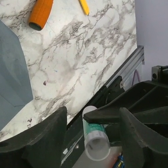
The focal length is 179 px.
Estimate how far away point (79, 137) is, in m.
0.515
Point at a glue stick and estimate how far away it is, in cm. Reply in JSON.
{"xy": [96, 143], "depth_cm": 13.7}
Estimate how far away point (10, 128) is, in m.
0.319
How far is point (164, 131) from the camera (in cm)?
15.7
